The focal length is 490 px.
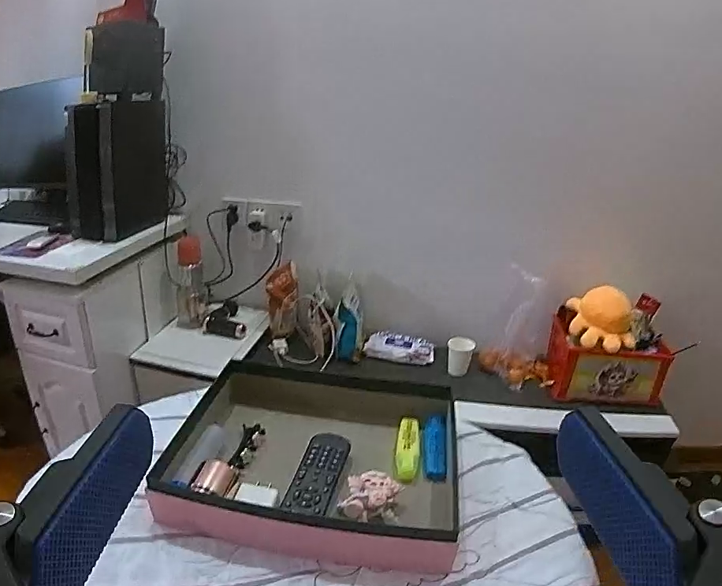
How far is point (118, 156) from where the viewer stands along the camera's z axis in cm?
109.1

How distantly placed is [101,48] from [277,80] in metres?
0.505

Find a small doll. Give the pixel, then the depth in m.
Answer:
(373, 495), 0.398 m

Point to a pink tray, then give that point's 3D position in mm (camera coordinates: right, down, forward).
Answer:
(298, 538), at (-53, 212, 379)

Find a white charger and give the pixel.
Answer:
[256,495]

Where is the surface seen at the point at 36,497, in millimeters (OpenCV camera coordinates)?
(-59, 38, 69)

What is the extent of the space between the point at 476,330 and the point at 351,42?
0.890 metres

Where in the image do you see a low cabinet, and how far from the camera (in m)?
(513, 417), 1.124 m

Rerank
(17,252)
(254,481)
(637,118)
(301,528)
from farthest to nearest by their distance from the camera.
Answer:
(637,118), (17,252), (254,481), (301,528)

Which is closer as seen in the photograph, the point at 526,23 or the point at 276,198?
the point at 526,23

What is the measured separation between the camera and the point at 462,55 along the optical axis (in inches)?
45.46

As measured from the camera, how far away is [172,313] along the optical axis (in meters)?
1.402

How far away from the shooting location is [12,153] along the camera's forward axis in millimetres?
1299

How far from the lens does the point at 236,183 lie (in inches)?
54.59

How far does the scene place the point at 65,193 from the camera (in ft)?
4.590

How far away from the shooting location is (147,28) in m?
1.092

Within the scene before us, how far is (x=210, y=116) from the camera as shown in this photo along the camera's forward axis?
1325 mm

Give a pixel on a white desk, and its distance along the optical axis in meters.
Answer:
[61, 270], 0.951 meters

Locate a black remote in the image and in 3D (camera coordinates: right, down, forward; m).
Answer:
(318, 475), at (-0.043, 0.185, 0.467)

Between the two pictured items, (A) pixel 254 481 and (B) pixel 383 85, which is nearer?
(A) pixel 254 481

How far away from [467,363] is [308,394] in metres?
0.781

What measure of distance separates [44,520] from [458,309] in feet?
4.466

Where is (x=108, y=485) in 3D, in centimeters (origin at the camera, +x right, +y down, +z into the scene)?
(-5.1, 4.0, 8.4)
